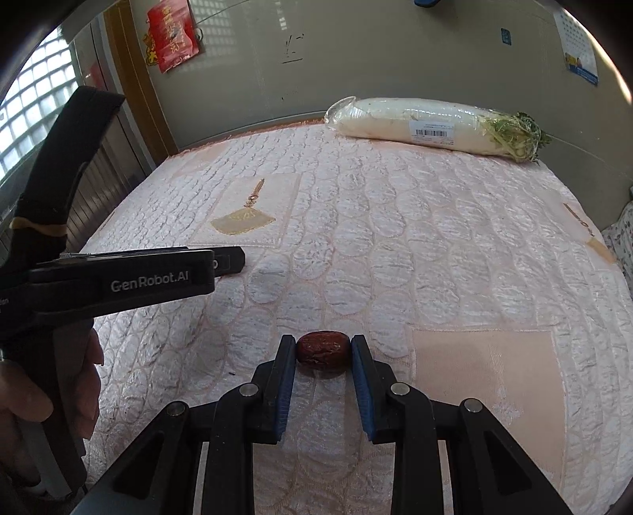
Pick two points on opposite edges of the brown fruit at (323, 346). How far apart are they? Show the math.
Real size ≈ 2.0 cm
Edge pixels: (323, 330), (323, 370)
Size in the image = 370 - 330 = 40 px
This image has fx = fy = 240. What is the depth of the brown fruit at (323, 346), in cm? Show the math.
Distance = focal length · real size / size in the image = 240 · 2.0 / 40 = 12.0 cm
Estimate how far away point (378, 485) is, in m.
0.079
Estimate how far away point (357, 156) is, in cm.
28.1
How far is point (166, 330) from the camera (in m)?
0.158
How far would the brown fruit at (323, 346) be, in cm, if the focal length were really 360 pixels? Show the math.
Distance = focal length · real size / size in the image = 360 · 2.0 / 40 = 18.0 cm
